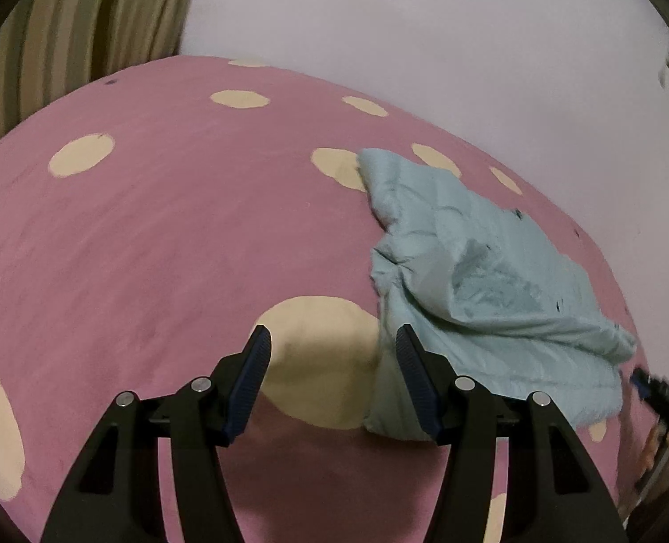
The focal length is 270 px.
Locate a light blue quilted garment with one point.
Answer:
(490,288)

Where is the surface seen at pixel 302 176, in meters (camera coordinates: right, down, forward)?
(-0.036, -0.109, 0.304)

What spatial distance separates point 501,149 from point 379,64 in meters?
0.44

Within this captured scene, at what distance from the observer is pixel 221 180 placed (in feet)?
0.85

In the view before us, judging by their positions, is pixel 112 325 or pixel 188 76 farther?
pixel 188 76

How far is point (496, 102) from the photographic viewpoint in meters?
0.57

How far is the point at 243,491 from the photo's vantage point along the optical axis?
0.11 metres

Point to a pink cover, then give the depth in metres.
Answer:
[179,243], 0.196 metres

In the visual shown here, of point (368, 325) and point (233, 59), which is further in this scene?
point (233, 59)

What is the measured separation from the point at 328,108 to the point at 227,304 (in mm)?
473

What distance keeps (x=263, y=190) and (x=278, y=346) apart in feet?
0.54

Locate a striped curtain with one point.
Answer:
(90, 35)

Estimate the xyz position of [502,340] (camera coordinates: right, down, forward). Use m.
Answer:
(0.147, 0.060, 0.203)

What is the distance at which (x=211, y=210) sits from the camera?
0.751 feet

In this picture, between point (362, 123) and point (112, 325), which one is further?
point (362, 123)

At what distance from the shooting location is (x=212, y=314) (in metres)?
0.17

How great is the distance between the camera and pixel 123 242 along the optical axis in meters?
0.18

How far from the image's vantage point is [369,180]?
0.974 ft

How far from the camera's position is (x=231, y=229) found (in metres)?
0.22

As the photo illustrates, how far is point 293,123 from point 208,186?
0.712 ft
